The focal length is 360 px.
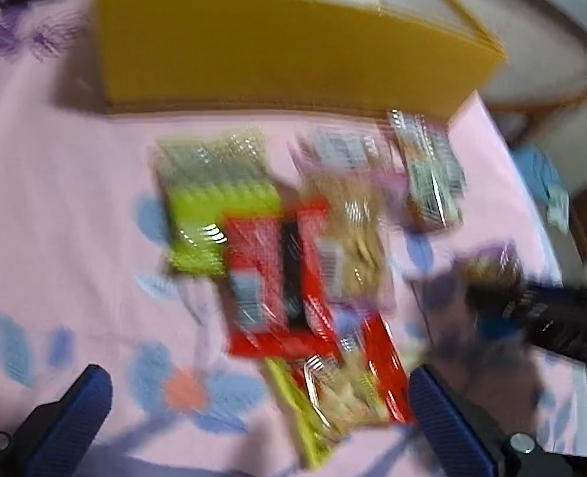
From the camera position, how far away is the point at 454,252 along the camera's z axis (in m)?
0.284

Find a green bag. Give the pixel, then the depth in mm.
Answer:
[216, 206], 222 mm

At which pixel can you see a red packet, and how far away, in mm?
[279,283], 190 mm

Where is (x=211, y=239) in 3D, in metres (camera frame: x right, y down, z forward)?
(-0.049, 0.000, 0.213)

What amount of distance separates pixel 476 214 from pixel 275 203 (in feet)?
0.655

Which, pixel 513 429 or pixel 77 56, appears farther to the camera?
pixel 77 56

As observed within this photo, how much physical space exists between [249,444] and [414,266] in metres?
0.172

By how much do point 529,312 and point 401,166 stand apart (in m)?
0.188

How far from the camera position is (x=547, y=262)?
0.318m

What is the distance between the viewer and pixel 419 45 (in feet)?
0.789

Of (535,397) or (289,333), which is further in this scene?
(535,397)

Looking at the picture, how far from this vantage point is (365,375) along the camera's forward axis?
199mm

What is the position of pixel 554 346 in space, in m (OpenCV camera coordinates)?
(0.126, 0.048, 0.134)

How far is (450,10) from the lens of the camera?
30.2cm

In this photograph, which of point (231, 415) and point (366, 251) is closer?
point (231, 415)

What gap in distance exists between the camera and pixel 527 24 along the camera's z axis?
22.82 inches

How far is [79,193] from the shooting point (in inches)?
8.63

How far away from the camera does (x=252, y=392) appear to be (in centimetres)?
19.4

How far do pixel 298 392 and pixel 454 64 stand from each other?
27.8cm
